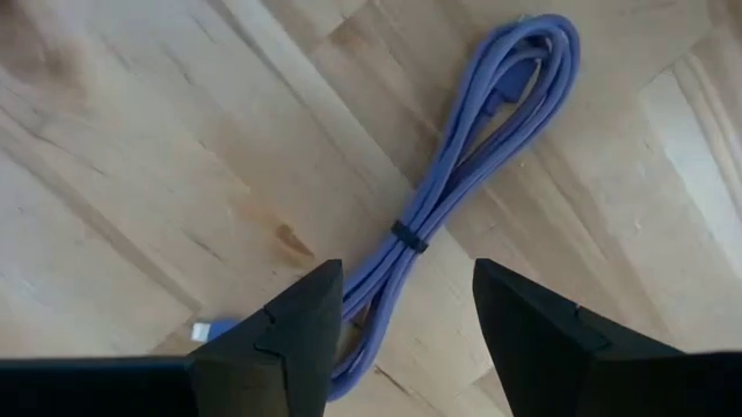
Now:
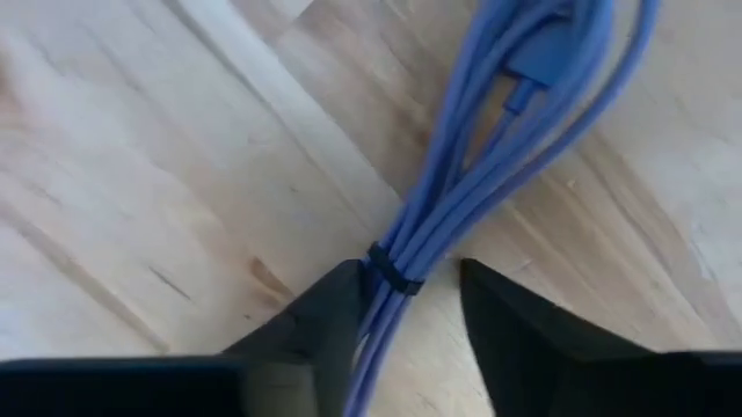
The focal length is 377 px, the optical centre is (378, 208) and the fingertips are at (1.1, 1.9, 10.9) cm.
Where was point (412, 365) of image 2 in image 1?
[409, 310]
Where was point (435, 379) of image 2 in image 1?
[424, 321]
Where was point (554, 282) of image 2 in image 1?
[512, 237]
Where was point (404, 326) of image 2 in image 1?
[410, 277]
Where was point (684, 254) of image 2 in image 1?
[598, 216]
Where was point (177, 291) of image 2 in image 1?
[211, 253]
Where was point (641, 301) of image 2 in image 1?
[571, 249]
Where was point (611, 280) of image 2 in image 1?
[551, 236]
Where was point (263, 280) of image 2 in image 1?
[290, 244]
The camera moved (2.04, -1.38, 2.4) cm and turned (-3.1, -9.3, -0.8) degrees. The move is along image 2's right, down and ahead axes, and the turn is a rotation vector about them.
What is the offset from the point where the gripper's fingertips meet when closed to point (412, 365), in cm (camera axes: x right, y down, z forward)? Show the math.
In image 1: (409, 310)
Lens distortion: small
Corrected for the turn = (409, 310) rotated by (3.1, 9.3, 0.8) degrees = (470, 292)
Disparity in y = 292 − 365 = -73 px
Pixels from centre = 292 − 208 = 84 px
Depth = (focal length × move down − pixels from centre × move ahead) ÷ disparity = (377 × (-1.38) − 84 × 2.4) ÷ (-73) = (-520.26 − 201.6) ÷ (-73) = -721.86 ÷ (-73) = 9.9 cm
Right of the camera = (x − centre x) × depth ÷ focal length = (412 − 378) × 9.9 ÷ 377 = 0.9 cm
Down from the camera = (y − centre y) × depth ÷ focal length = (365 − 208) × 9.9 ÷ 377 = 4.1 cm
Offset = (right, down, depth) − fingertips = (0.9, 4.1, 9.9) − (1.1, 1.9, 10.9) = (-0.2, 2.2, -1.0) cm
Between the fingers? maybe
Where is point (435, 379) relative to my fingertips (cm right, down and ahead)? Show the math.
In image 1: (424, 321)
Lens distortion: small
Corrected for the turn = (424, 321) rotated by (3.1, 9.3, 0.8) degrees = (485, 303)
Disparity in y = 303 − 379 = -76 px
Pixels from centre = 303 − 208 = 95 px
Depth = (focal length × move down − pixels from centre × move ahead) ÷ disparity = (377 × (-1.38) − 95 × 2.4) ÷ (-76) = (-520.26 − 228) ÷ (-76) = -748.26 ÷ (-76) = 9.8 cm
Right of the camera = (x − centre x) × depth ÷ focal length = (435 − 378) × 9.8 ÷ 377 = 1.5 cm
Down from the camera = (y − centre y) × depth ÷ focal length = (379 − 208) × 9.8 ÷ 377 = 4.4 cm
Offset = (right, down, depth) − fingertips = (1.5, 4.4, 9.8) − (1.1, 1.9, 10.9) = (0.4, 2.5, -1.1) cm
Between the fingers? no
